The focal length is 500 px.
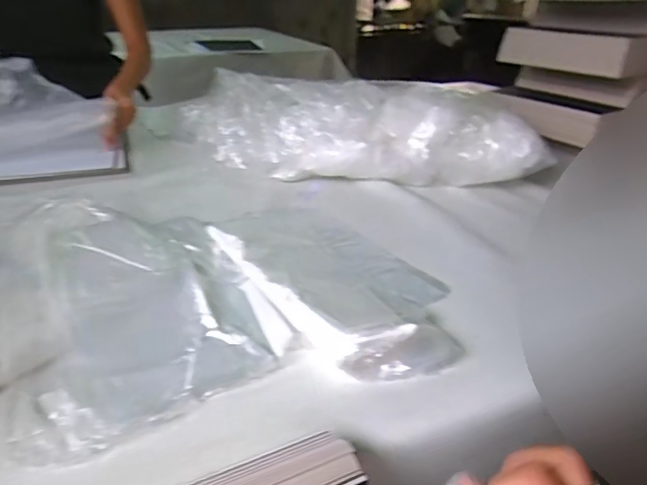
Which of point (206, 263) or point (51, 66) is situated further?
point (51, 66)

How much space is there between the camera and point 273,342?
18.25 inches

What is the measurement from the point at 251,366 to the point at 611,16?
0.930m

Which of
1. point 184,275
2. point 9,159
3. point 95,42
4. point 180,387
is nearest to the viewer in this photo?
point 180,387

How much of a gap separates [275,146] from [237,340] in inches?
17.85

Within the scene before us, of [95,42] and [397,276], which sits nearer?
[397,276]

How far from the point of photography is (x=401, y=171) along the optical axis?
84.5cm

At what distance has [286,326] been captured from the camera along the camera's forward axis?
47.3 centimetres

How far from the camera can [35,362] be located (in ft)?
1.391

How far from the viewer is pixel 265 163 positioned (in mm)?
853

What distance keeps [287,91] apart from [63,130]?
1.467ft

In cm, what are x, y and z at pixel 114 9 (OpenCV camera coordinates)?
(-47.4, -52.8, 111.8)

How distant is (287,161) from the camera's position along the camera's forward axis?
2.772ft

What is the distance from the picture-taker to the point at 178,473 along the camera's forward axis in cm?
34.3

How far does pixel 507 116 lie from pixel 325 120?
281mm

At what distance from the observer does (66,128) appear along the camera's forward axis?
0.944 metres

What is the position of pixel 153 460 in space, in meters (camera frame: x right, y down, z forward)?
(-0.121, 0.155, 0.352)

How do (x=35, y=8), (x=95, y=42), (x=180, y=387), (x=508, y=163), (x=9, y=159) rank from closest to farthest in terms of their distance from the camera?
(x=180, y=387)
(x=508, y=163)
(x=9, y=159)
(x=35, y=8)
(x=95, y=42)

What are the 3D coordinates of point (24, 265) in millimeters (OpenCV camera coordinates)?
(-319, 24, 522)

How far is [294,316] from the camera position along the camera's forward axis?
0.478 m

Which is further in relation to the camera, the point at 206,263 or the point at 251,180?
the point at 251,180

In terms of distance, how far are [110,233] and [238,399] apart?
307 mm

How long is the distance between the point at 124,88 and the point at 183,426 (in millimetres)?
908
